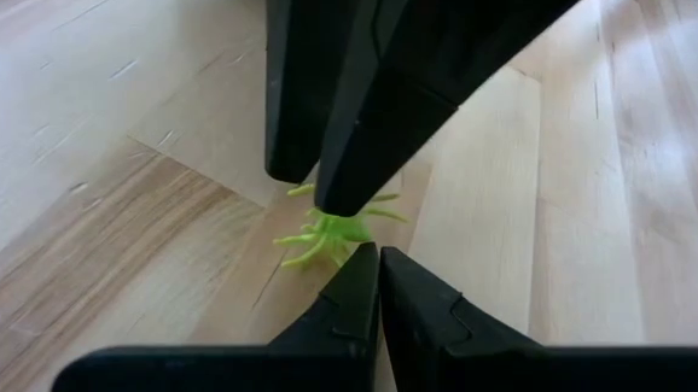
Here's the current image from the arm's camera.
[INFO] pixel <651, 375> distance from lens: 1.4 inches.
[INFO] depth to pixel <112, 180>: 3.8 inches.
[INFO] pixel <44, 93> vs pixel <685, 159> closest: Pixel <44, 93>.
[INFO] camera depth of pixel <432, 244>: 4.8 inches.
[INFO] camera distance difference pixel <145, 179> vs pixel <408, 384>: 0.9 inches.
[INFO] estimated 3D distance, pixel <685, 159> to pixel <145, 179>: 10.1 inches.
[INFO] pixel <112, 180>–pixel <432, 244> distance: 3.6 inches.
